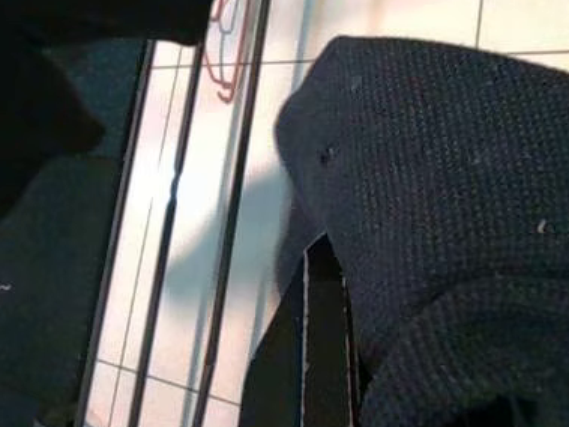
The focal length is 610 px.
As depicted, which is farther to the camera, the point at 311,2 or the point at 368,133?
the point at 311,2

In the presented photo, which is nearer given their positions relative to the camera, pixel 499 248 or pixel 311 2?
pixel 499 248

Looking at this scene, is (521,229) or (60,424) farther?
(60,424)

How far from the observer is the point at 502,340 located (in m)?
0.064

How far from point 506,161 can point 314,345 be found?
32 millimetres

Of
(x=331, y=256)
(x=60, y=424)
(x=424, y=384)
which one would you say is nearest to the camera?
(x=424, y=384)

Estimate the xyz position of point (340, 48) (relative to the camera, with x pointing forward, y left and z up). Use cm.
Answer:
(9.8, -0.9, 2.7)

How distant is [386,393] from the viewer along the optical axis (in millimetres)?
64

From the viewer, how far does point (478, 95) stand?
0.077m

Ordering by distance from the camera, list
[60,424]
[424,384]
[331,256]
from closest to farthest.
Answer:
[424,384] < [331,256] < [60,424]

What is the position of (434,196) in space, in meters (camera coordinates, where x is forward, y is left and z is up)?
(0.072, -0.018, 0.002)

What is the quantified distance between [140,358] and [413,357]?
0.929 metres

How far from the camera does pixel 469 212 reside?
0.069 metres

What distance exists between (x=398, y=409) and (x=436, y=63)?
0.150 feet

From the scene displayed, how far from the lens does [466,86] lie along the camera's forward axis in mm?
78

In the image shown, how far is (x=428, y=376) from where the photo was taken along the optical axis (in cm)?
6.2

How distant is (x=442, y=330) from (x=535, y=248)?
0.051 ft

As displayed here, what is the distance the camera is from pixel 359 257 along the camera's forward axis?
0.077 metres

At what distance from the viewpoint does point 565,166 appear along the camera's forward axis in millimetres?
71

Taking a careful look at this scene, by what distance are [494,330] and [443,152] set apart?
0.022m

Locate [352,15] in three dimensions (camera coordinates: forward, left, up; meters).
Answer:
(0.938, -0.108, 0.315)

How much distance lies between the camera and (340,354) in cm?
7.3
